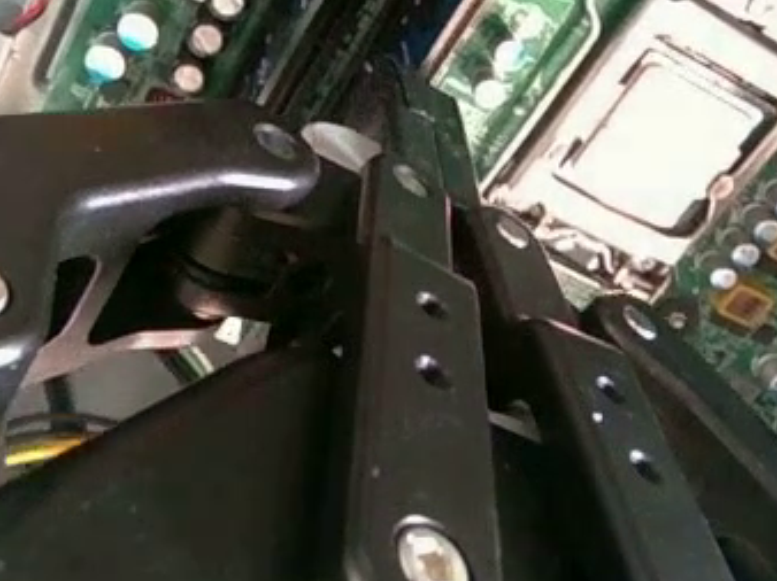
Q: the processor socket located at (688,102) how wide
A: About 5.6 centimeters
